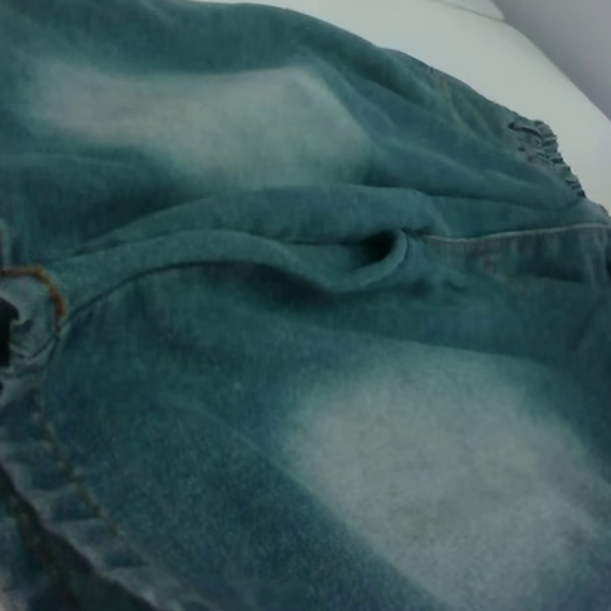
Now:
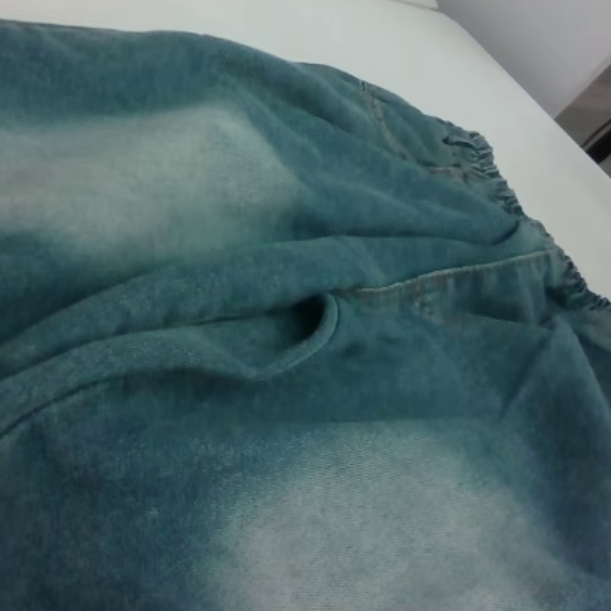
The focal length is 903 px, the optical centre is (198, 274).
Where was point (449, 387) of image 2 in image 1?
[511, 333]
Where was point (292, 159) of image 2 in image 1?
[364, 122]
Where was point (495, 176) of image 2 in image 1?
[559, 162]
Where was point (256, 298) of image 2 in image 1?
[331, 226]
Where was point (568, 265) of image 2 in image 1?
out of view
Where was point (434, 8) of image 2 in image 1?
[501, 19]
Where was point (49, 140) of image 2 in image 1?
[146, 85]
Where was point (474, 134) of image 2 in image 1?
[539, 123]
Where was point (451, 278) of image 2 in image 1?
[514, 241]
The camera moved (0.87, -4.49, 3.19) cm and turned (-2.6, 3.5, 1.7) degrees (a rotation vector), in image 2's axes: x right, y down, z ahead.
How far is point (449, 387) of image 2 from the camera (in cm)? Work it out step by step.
In image 1: (511, 333)
Lens distortion: small
Without the rotation = (511, 333) rotated by (2.6, -3.5, -1.7) degrees = (451, 283)
Disparity in y = 283 - 387 = -104 px
Pixels from centre = 283 - 274 = 9 px
Depth = (focal length * move down - pixels from centre * move ahead) / disparity = (903 * (-4.49) - 9 * 3.19) / (-104) = (-4054.47 - 28.71) / (-104) = -4083.18 / (-104) = 39.3 cm
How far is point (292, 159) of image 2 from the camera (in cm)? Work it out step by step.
In image 1: (364, 122)
Lens distortion: small
Without the rotation = (364, 122) rotated by (2.6, -3.5, -1.7) degrees = (304, 77)
Disparity in y = 77 - 159 = -82 px
Pixels from centre = 77 - 274 = -197 px
Depth = (focal length * move down - pixels from centre * move ahead) / disparity = (903 * (-4.49) - (-197) * 3.19) / (-82) = (-4054.47 - (-628.43)) / (-82) = -3426.04 / (-82) = 41.8 cm
